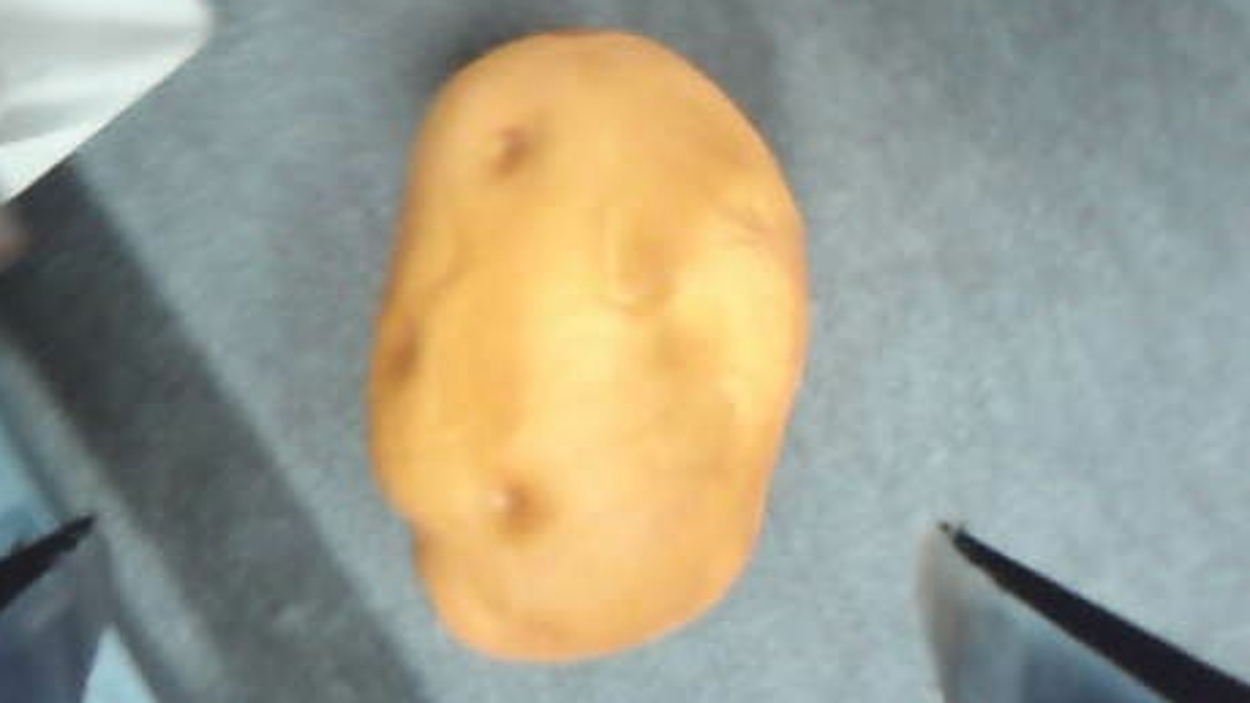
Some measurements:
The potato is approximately 2.4 in in width.
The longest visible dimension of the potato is 3.6 in.
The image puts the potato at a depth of 6.4 in.
